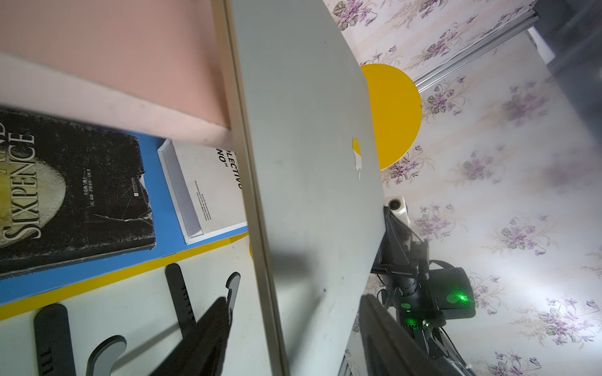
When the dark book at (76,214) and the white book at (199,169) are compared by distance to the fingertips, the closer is the dark book.
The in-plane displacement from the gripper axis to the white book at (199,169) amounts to 16.4 cm left and 4.8 cm down.
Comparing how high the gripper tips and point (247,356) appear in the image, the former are higher.
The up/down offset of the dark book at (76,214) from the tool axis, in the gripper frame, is 3.7 cm down.
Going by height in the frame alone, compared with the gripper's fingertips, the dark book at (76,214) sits higher.
